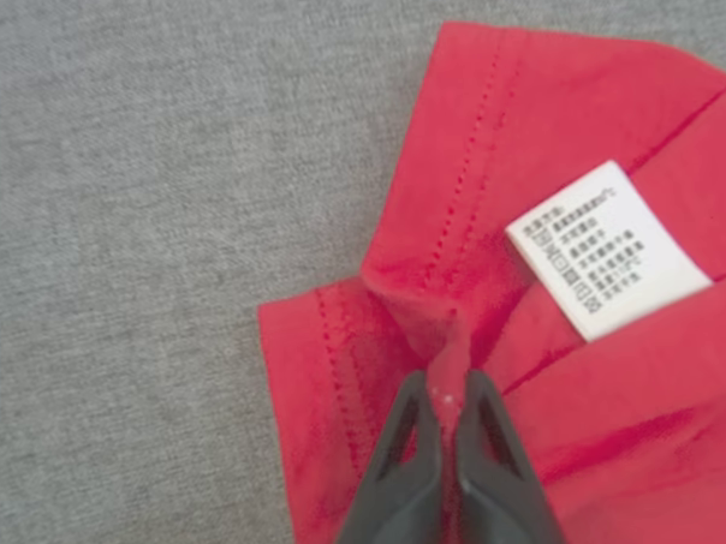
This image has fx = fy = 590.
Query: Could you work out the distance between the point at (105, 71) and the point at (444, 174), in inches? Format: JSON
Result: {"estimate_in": 3}
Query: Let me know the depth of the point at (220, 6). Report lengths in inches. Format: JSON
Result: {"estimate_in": 6}
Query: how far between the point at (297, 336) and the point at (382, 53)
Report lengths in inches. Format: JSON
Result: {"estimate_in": 3}
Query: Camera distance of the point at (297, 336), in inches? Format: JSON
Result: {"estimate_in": 5}
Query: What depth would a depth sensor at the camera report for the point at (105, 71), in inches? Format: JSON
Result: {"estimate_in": 6}
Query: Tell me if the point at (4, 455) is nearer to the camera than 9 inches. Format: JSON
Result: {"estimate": true}
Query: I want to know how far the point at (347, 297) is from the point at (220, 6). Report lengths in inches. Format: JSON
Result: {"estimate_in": 3}
